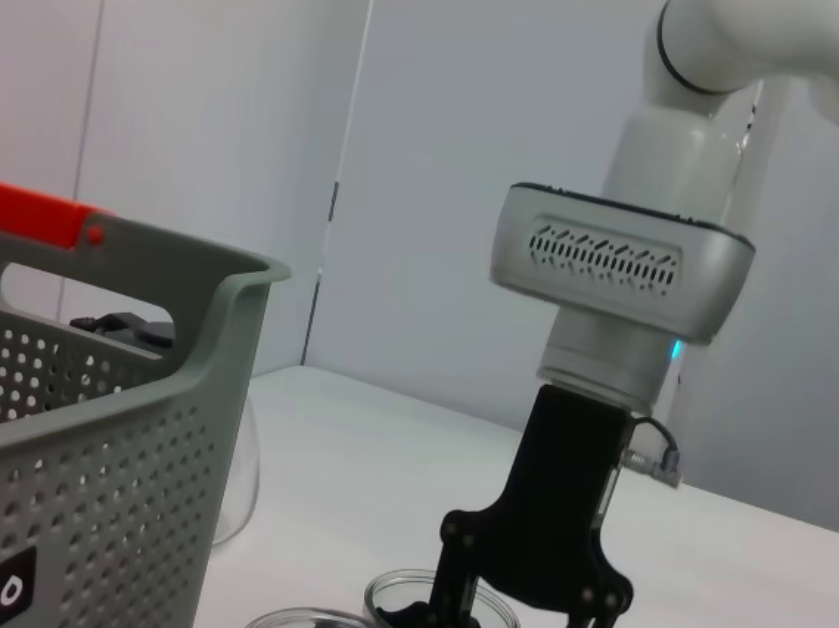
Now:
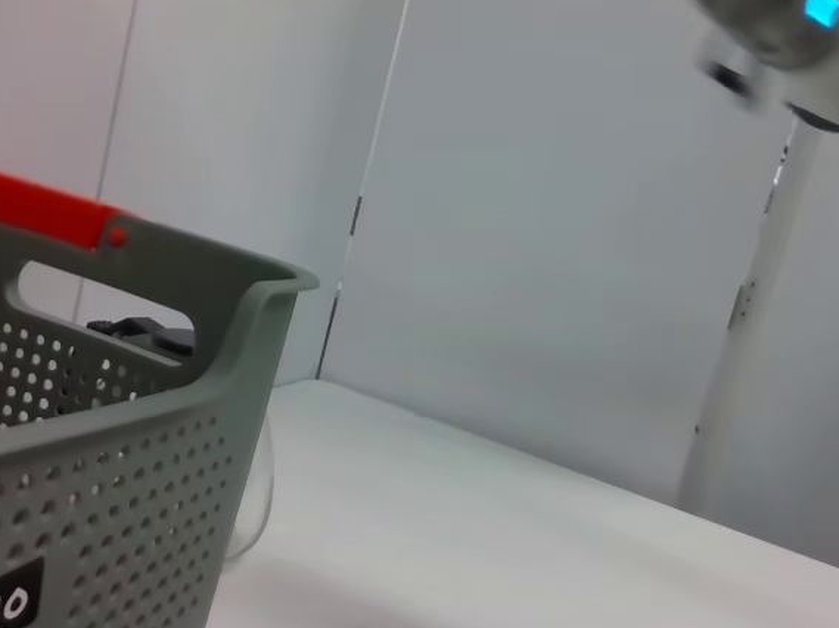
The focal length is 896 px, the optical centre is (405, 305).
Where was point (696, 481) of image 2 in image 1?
[675, 448]
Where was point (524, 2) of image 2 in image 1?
out of view
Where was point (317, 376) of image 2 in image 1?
[302, 362]
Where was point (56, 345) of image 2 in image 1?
[41, 344]
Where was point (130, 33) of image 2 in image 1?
[98, 32]
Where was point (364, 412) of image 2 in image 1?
[349, 395]
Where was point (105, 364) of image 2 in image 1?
[89, 360]
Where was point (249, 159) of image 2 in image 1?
[224, 152]
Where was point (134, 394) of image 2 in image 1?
[119, 387]
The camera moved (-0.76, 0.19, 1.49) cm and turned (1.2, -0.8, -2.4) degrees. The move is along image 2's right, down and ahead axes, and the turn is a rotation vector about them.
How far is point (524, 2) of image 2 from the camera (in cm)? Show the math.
Same point in image 1: out of view, so can't triangulate
Estimated depth ≈ 90.1 cm
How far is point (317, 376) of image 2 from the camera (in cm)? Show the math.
Same point in image 1: (302, 362)
Lens distortion: small
With the camera's turn undone = (302, 362) rotated by (-1.2, 0.8, 2.4) degrees = (312, 377)
Disparity in x = 312 − 317 = -5 px, too small to triangulate
Estimated depth ≈ 99.5 cm
